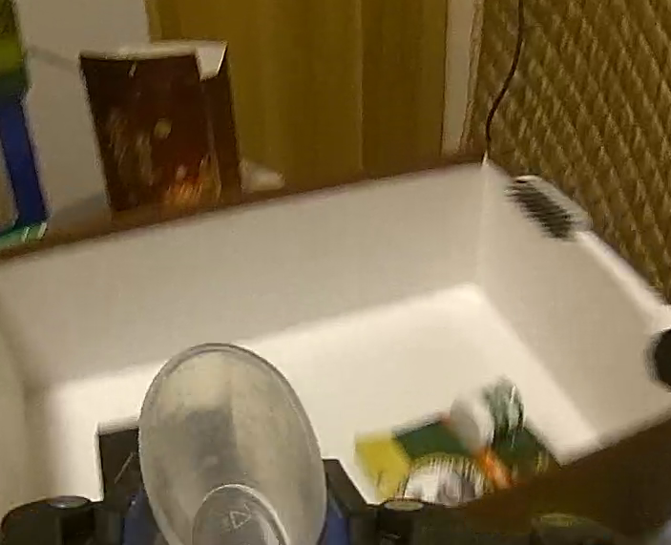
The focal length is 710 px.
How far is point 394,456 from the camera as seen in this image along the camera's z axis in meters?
0.404

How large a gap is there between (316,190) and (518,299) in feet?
0.533

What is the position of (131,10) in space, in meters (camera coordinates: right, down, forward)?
(-0.199, -0.268, 0.662)

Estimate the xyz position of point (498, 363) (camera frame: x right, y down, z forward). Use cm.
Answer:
(11.3, 6.1, 48.0)

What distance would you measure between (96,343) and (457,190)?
0.869 ft

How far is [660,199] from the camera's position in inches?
32.47

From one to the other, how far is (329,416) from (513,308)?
156mm

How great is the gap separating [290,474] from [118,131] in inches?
18.57

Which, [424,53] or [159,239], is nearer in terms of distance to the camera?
[159,239]

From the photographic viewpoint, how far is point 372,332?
0.505 metres

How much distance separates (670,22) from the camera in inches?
29.14

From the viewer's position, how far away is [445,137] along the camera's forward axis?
1132mm

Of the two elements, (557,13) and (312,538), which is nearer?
(312,538)

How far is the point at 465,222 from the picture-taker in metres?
0.506

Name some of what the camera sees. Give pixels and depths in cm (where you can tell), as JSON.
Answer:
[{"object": "brown bag", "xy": [162, 133], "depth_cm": 54.4}, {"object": "quilted chair", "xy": [625, 114], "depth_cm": 82.3}, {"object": "clear plastic cup", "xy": [229, 476]}, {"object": "brown cardboard box", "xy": [24, 419]}]

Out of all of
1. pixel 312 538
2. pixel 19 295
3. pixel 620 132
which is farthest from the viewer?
pixel 620 132

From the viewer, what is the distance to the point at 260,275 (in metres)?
0.465

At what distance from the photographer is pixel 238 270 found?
457mm
